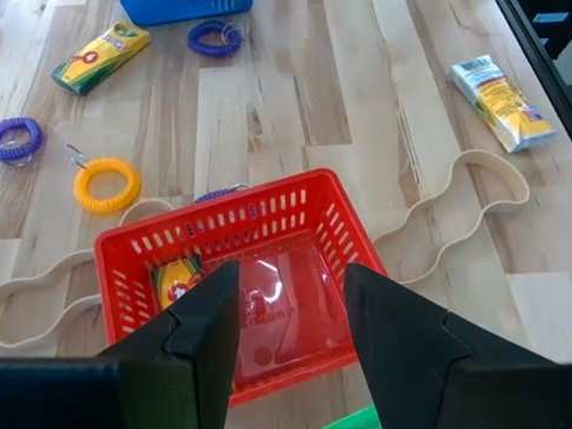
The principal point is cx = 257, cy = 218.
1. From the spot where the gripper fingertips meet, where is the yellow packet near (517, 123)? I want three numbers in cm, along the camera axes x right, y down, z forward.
19.7, -9.4, 19.3
